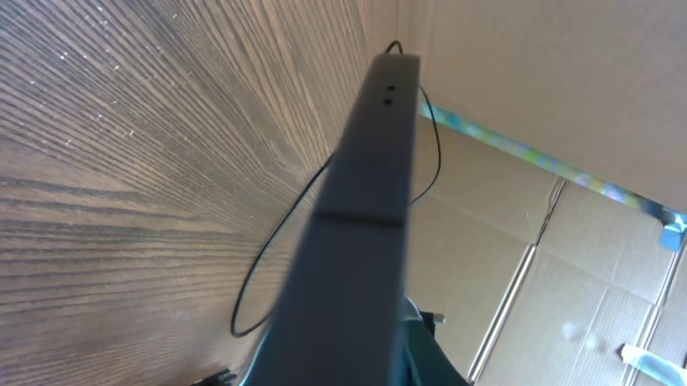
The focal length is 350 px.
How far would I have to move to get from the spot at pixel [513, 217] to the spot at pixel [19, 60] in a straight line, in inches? approximately 39.3 in
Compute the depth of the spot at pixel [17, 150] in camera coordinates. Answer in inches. approximately 6.0 in
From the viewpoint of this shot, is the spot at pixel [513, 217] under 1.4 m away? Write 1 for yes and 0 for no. 1
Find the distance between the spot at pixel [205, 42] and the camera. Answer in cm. approximately 21.7 cm
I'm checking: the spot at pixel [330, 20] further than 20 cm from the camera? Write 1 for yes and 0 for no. 1
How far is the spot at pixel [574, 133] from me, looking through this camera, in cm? approximately 79.5 cm
